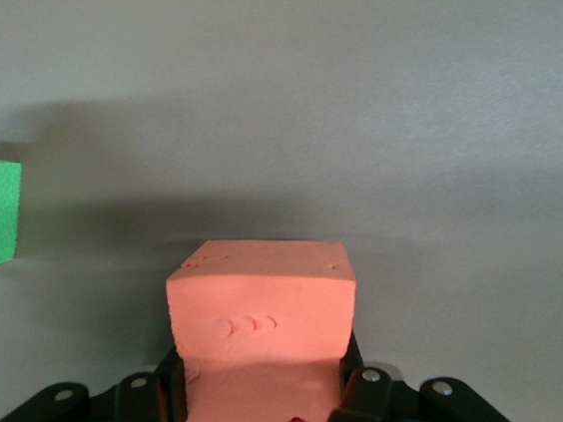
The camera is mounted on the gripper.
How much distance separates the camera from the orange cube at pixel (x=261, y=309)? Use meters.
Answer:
0.123
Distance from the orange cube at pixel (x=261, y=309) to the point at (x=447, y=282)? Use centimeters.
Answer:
13.6
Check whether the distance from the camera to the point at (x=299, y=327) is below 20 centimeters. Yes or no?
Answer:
Yes.
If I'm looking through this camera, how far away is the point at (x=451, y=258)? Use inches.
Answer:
8.4
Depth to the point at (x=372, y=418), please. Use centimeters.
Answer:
9.0
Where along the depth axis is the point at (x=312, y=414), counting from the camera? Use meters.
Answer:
0.128
